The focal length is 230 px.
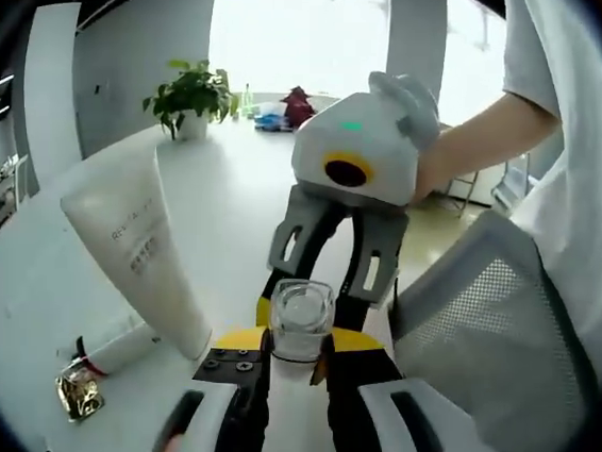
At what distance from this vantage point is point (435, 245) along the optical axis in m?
1.72

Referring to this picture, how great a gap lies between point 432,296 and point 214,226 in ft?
1.06

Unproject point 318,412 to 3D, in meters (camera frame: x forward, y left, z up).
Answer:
(0.145, -0.016, -0.160)

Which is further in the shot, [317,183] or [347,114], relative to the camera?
[317,183]

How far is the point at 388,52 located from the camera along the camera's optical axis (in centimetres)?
161.4

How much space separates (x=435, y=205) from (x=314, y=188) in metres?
2.72

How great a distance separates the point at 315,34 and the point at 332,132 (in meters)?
2.38

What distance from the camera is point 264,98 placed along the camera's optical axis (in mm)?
2034

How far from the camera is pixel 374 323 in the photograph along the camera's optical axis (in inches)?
8.86

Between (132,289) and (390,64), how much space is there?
248.8cm

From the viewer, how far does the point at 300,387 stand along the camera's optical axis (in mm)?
164

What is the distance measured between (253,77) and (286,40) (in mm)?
517

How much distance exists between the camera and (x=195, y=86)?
65.1 centimetres

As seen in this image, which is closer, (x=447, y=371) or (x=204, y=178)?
(x=447, y=371)

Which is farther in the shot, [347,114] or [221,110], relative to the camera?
[221,110]

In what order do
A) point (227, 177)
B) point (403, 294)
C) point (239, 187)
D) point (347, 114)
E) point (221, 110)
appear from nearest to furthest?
point (347, 114)
point (403, 294)
point (239, 187)
point (227, 177)
point (221, 110)

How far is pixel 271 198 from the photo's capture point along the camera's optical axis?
43.2 centimetres

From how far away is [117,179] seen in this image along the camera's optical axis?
72mm

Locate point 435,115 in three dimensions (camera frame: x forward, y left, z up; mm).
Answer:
(94, -72, 59)

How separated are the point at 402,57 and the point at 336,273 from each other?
7.894 ft

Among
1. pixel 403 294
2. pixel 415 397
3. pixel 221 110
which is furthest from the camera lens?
pixel 221 110

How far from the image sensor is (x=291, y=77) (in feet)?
6.29

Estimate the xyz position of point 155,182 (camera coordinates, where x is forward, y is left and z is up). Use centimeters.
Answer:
(9.9, 7.6, 2.3)
